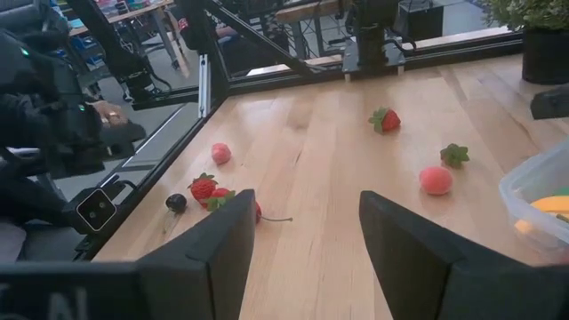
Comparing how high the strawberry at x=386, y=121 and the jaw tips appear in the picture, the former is higher.
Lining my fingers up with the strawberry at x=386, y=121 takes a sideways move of 14cm to the right.
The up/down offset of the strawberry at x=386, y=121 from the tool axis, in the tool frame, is 4cm down.
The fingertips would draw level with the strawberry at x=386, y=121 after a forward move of 32cm.
